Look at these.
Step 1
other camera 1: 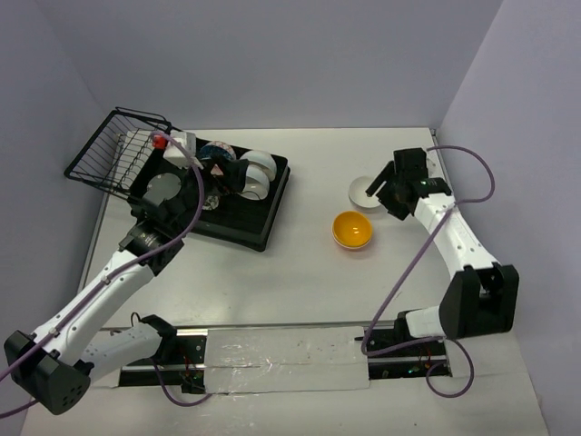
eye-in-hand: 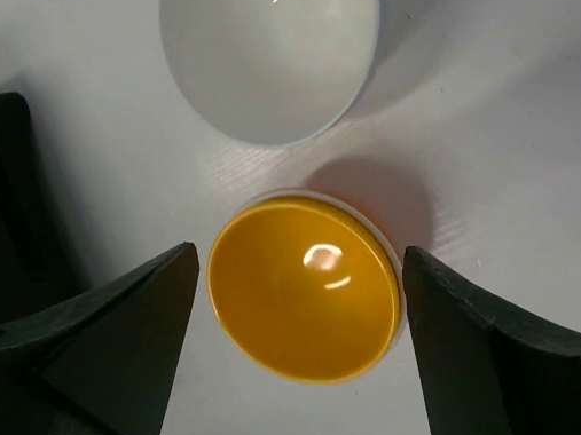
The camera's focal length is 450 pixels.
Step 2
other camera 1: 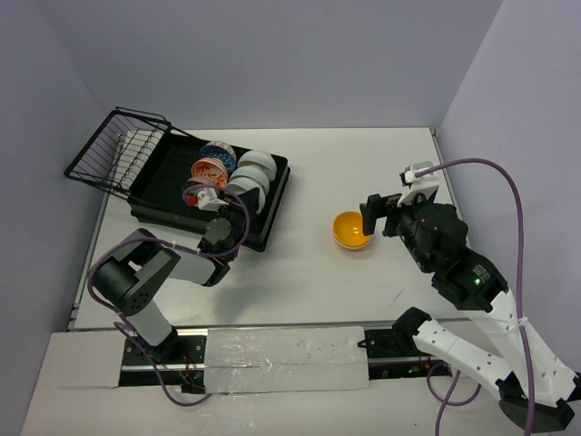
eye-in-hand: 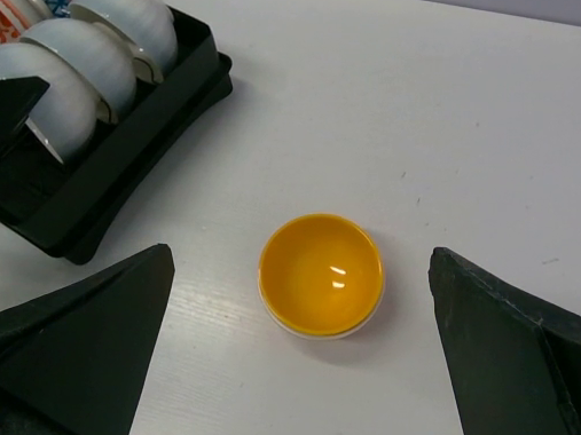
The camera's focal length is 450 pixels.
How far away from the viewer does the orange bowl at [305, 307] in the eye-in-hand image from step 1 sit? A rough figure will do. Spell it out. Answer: twenty-nine centimetres
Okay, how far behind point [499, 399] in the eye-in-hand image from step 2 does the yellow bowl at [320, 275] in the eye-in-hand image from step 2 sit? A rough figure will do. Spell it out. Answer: thirty-five centimetres
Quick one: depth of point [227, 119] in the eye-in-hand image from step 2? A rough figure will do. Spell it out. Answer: fifty-six centimetres
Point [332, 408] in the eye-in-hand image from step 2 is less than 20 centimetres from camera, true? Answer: no
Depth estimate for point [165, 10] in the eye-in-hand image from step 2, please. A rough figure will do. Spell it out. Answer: forty-eight centimetres
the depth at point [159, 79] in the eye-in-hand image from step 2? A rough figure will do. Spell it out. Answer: forty-nine centimetres
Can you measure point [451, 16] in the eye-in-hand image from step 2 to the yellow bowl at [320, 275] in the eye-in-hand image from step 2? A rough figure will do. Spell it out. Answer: forty-three centimetres
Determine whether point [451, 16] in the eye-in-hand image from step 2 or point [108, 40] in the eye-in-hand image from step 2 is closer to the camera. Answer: point [108, 40] in the eye-in-hand image from step 2
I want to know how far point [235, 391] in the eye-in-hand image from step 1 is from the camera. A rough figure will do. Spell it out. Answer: thirty-nine centimetres
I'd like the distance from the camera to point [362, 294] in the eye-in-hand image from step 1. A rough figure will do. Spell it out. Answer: twenty-seven centimetres
